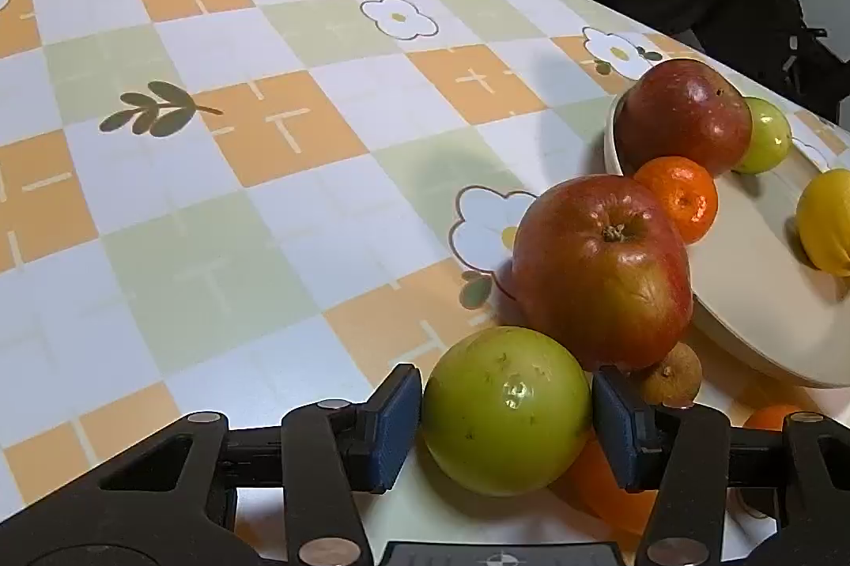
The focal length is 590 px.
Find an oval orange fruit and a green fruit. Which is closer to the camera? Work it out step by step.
Oval orange fruit: pixel (684, 188), depth ~ 23.9 cm
Green fruit: pixel (504, 420), depth ~ 13.5 cm
Compare the depths: 13.5 < 23.9
Closer to the camera: green fruit
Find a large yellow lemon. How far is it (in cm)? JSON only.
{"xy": [838, 209], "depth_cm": 28.2}
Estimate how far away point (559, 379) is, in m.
0.143
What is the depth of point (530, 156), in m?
0.270
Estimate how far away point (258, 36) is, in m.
0.245
